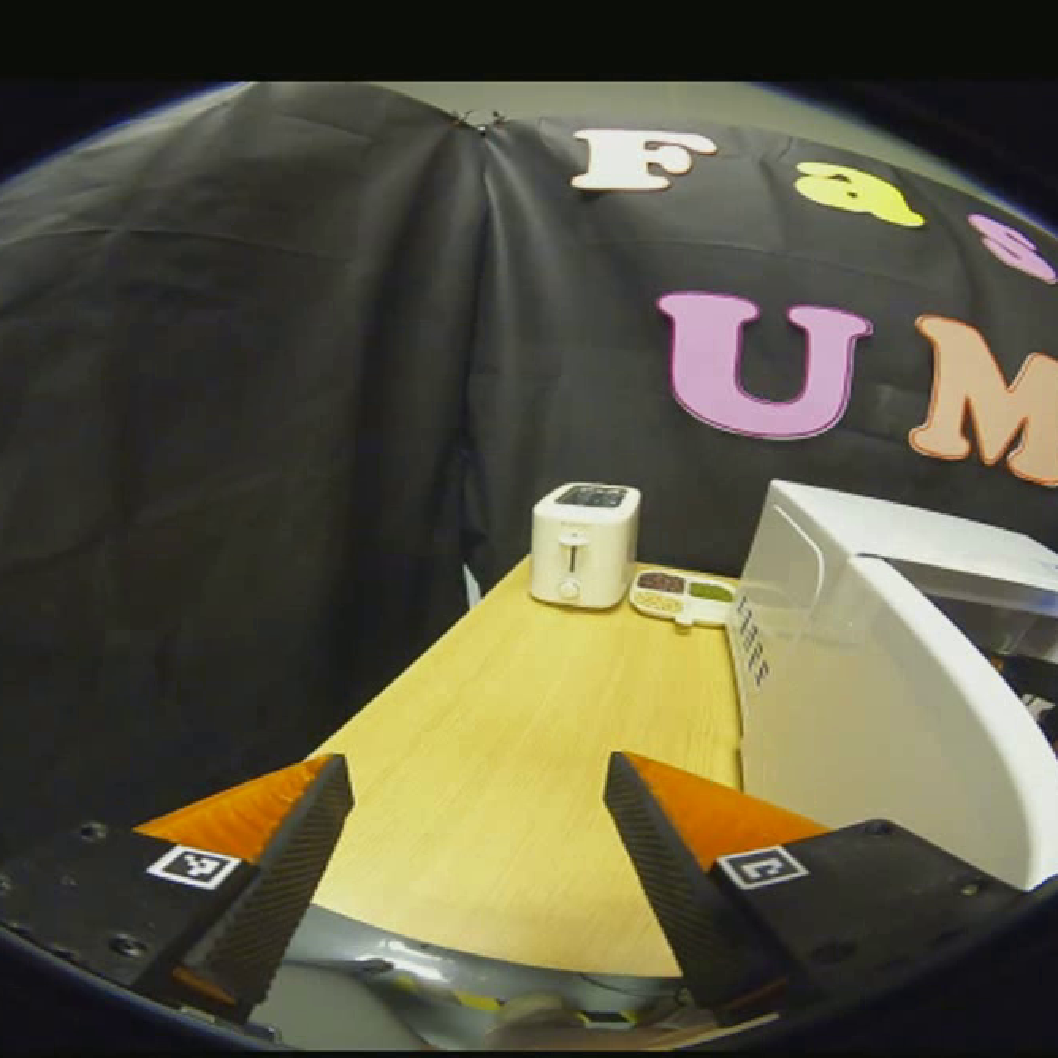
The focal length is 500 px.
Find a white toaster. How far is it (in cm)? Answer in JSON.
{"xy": [585, 544], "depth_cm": 59.5}
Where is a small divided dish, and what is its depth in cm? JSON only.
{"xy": [683, 597], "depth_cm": 66.3}
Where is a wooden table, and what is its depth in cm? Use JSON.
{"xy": [518, 742], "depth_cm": 40.4}
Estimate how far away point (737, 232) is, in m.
0.531
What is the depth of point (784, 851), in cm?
6.8
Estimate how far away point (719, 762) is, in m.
0.377
